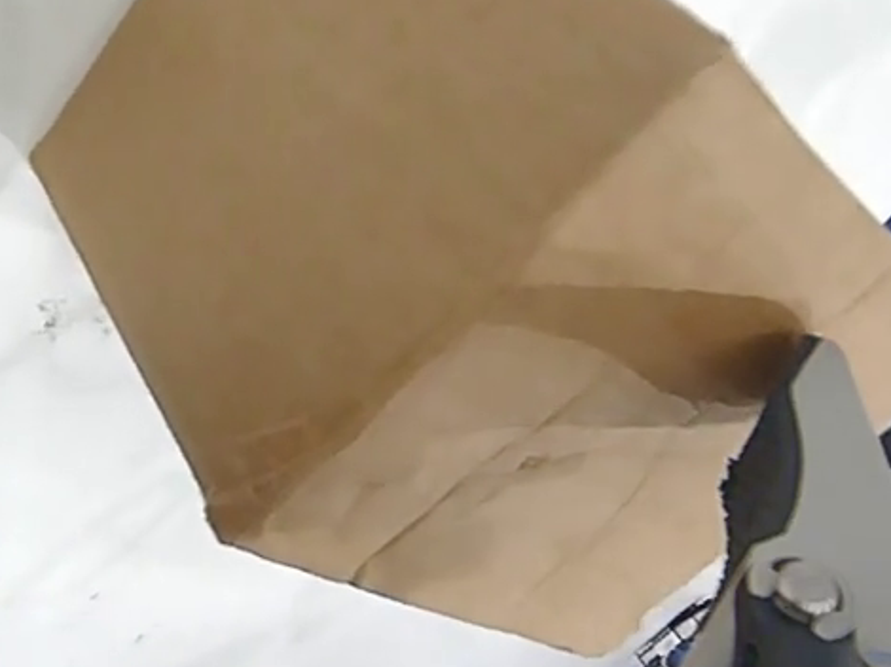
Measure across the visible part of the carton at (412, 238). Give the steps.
Actual size ~ 7.8 cm
Opposite edges: (178, 446), (675, 6)
Size in pixels = sqrt((675 - 178)**2 + (446 - 6)**2) = 664 px
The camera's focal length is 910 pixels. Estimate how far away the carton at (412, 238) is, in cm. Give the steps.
Distance = focal length * actual size / size in pixels = 910 * 7.8 / 664 = 10.7 cm
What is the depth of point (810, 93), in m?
0.29
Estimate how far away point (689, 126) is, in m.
0.09
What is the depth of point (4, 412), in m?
0.20
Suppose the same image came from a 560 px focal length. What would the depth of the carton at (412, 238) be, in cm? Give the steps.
Distance = focal length * actual size / size in pixels = 560 * 7.8 / 664 = 6.6 cm
